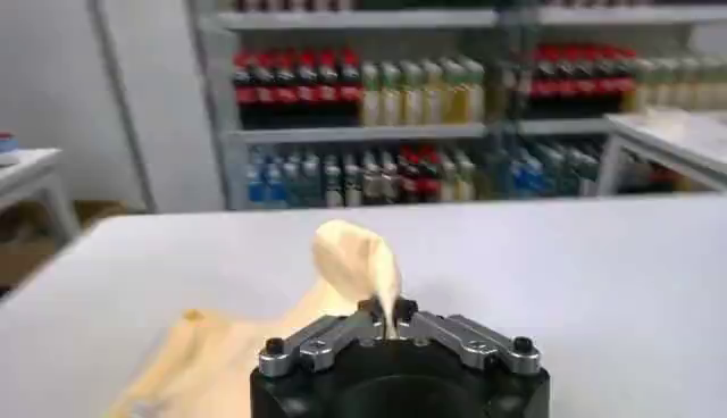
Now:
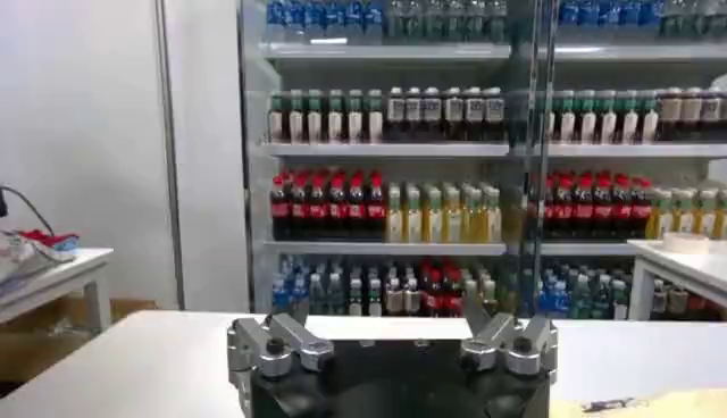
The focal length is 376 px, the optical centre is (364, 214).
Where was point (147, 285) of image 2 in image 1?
[108, 184]
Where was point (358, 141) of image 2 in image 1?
[324, 10]
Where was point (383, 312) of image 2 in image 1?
[362, 199]
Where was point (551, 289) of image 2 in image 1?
[527, 168]
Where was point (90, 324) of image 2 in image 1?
[56, 230]
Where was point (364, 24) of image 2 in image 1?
out of view
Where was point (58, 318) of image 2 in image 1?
[19, 225]
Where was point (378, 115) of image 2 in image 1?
out of view
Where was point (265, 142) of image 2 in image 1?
[215, 13]
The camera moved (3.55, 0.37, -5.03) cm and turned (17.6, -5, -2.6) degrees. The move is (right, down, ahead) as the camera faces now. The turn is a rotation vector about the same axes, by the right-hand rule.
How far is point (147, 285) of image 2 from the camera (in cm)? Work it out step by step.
Same point in image 1: (108, 184)
Lens distortion: small
Without the rotation = (108, 184) rotated by (-17.6, 5, 2.6) degrees = (148, 289)
Shift in y = 289 - 285 = 4 px, too small to triangulate
Depth ≈ 209.9 cm
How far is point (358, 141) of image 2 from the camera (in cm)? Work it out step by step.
Same point in image 1: (324, 10)
Lens distortion: small
Without the rotation = (324, 10) rotated by (-17.6, 5, 2.6) degrees = (365, 142)
Shift in x = 365 - 358 = 7 px, too small to triangulate
Depth ≈ 138.7 cm
